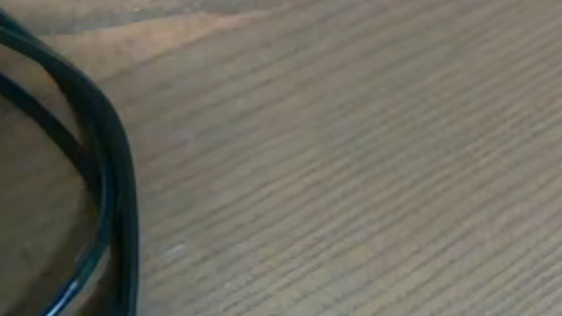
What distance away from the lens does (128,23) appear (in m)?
0.212

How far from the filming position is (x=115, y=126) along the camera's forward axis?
0.649 feet

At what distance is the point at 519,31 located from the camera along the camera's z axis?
10.18 inches

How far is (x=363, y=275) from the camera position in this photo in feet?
0.708

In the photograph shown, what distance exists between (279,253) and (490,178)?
0.081 metres

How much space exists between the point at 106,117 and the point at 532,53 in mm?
154

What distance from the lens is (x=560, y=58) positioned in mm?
263

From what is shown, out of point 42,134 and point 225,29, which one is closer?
point 42,134

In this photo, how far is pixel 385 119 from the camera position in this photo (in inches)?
9.12

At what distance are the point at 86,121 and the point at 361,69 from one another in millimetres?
88

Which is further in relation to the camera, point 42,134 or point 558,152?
point 558,152

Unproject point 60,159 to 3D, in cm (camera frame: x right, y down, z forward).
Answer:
(-5.9, 0.1, 19.6)

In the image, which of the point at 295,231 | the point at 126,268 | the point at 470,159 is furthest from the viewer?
the point at 470,159

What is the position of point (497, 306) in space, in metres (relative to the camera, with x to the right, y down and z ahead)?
(0.072, 0.049, 0.229)

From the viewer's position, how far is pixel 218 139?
0.694 ft

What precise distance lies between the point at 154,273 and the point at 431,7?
13.1 cm

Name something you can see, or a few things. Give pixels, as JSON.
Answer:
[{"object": "black cable", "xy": [113, 194]}]

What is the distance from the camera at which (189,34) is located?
0.217 meters
